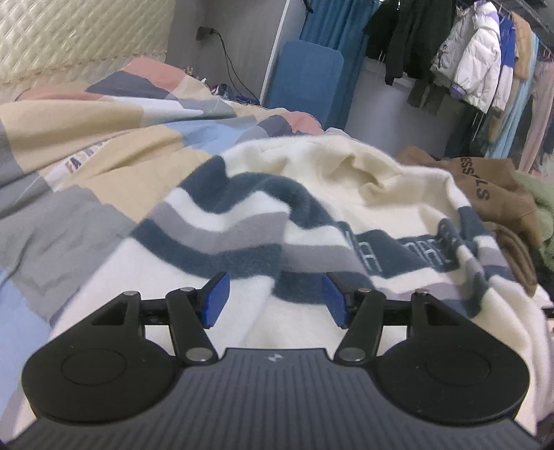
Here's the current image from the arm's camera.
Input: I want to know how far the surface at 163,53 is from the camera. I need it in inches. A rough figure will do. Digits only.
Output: 36
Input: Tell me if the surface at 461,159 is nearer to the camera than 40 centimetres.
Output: Nope.
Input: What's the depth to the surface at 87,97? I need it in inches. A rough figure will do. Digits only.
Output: 12
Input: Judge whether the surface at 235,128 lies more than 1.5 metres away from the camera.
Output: Nope.
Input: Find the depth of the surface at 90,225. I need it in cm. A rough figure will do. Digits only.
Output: 24
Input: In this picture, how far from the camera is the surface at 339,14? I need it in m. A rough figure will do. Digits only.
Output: 1.60
